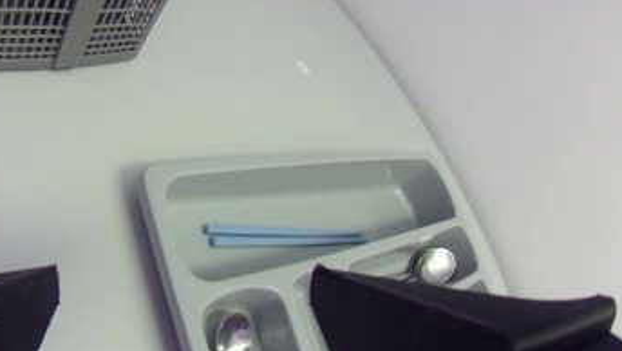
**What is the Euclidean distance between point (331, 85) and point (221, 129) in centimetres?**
~22.7cm.

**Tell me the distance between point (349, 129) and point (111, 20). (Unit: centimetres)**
~31.5cm.

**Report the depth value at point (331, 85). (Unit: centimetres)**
~53.6cm.

